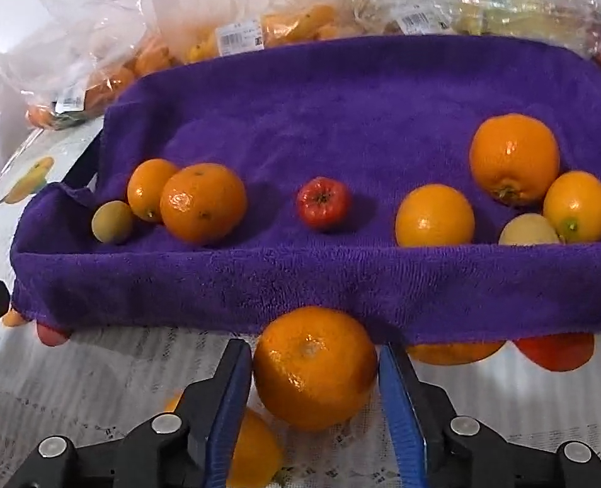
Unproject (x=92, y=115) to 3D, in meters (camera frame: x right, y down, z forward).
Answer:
(-0.221, -0.136, 0.352)

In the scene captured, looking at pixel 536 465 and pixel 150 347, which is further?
pixel 150 347

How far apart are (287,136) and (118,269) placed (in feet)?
0.45

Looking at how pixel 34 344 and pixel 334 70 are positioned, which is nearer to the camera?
pixel 34 344

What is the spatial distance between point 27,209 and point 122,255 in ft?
0.35

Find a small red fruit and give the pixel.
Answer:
(323, 203)

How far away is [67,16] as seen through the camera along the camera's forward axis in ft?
0.85

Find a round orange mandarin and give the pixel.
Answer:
[315,368]

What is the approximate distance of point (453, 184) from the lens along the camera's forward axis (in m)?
0.18

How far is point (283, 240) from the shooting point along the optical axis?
0.595 feet

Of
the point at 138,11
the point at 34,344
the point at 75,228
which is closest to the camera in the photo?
the point at 34,344

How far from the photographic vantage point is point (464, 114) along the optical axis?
0.22 meters

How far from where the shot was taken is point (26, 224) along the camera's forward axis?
18.5 cm

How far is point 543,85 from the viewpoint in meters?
0.21

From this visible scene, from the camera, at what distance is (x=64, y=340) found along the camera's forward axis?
17.5cm

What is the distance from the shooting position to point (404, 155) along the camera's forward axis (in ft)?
0.67

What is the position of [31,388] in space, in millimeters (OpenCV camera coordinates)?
(-143, 75, 158)

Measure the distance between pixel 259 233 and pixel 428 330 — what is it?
0.09 meters

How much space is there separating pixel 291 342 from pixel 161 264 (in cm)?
6.2

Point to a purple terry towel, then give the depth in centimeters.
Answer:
(370,278), 12.4 centimeters
